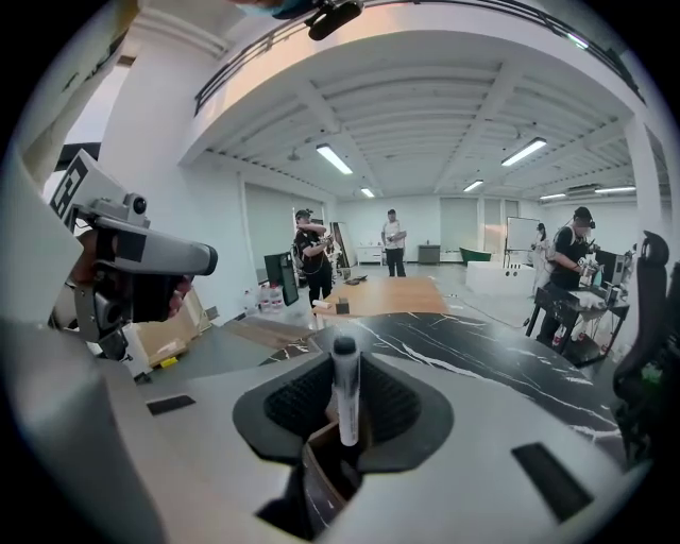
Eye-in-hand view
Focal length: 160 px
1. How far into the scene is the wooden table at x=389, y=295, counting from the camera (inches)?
approx. 56 in
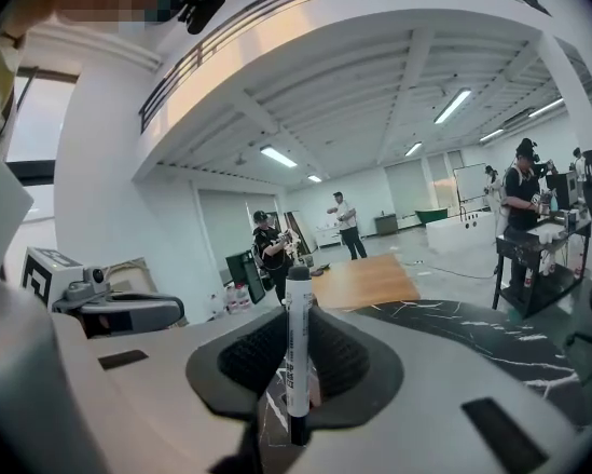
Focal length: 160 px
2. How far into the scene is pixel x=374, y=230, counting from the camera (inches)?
approx. 214 in
